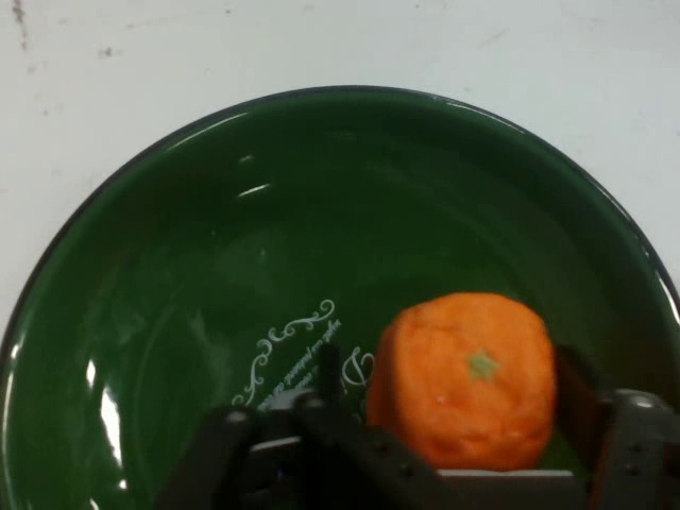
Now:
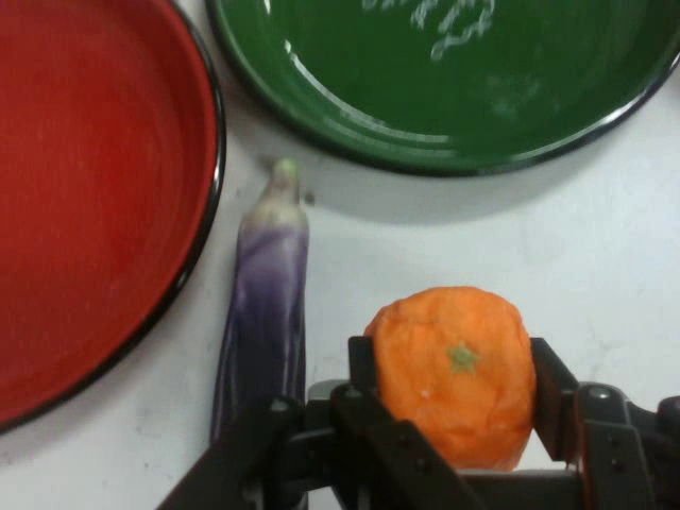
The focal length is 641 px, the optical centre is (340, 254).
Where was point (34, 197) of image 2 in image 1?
out of view
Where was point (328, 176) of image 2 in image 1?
out of view
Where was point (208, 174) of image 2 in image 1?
out of view
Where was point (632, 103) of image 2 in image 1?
out of view
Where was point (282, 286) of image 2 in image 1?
out of view
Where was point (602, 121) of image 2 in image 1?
out of view
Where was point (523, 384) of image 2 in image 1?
moved
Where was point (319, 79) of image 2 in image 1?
out of view
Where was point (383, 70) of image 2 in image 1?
out of view
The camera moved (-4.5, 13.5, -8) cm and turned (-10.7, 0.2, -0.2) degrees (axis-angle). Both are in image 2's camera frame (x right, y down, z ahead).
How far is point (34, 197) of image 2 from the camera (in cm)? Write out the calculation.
Match in image 1: out of view, so can't triangulate
Depth ≈ 29.7 cm
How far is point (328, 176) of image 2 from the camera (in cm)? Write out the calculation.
Match in image 1: out of view, so can't triangulate
Depth ≈ 29.5 cm
